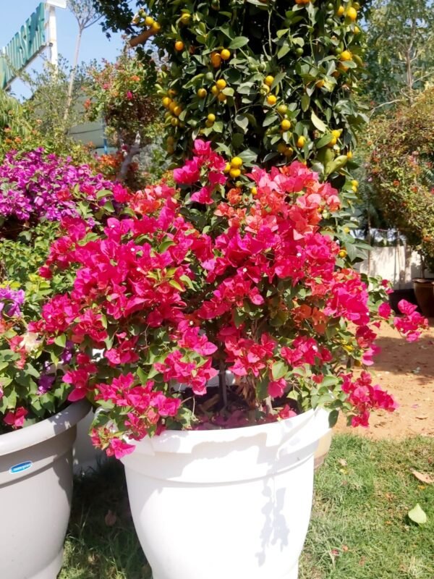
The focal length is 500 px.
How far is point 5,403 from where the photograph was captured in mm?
1441

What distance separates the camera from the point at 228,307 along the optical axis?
49.9 inches

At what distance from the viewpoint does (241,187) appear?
1806mm

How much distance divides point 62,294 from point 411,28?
29.7ft

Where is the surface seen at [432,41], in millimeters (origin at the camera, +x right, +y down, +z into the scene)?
(3960, -4558, 9227)

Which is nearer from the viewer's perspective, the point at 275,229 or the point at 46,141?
the point at 275,229

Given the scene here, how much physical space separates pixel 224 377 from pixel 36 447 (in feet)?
2.05

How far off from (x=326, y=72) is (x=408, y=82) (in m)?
7.12

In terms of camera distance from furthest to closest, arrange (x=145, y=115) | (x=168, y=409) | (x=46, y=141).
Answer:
1. (x=145, y=115)
2. (x=46, y=141)
3. (x=168, y=409)

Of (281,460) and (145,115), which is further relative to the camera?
(145,115)

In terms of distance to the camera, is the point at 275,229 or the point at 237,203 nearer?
the point at 275,229

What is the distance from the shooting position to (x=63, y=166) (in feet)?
9.19

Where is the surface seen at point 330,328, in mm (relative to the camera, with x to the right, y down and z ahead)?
(302, 103, 1340)

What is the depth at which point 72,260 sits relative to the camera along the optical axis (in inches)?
57.1

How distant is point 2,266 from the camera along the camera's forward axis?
2666 mm

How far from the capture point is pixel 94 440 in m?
1.24

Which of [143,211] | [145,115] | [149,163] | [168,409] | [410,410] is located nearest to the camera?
[168,409]

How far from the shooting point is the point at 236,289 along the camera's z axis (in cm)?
121

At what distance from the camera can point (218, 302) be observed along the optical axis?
1.27 metres

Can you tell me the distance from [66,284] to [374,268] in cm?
661

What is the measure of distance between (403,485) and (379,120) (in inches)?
168

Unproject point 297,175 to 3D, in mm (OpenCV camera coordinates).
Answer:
(211, -298, 1313)

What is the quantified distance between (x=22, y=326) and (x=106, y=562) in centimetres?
87
